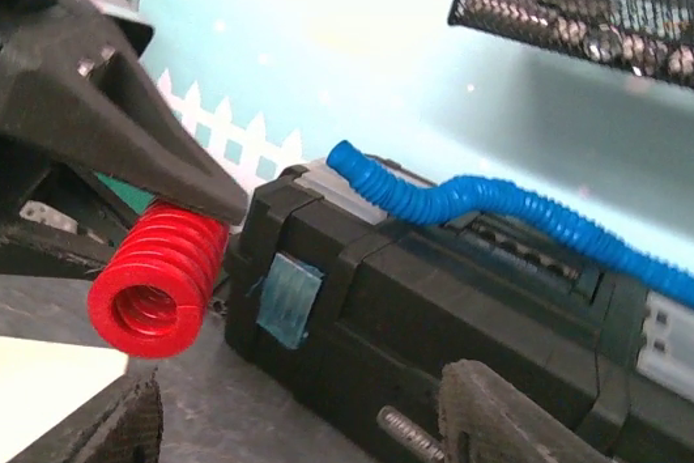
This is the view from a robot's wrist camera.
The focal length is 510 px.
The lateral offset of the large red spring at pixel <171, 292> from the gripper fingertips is 1.1 in to the left.
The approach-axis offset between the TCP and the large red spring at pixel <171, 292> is 1.0 in.
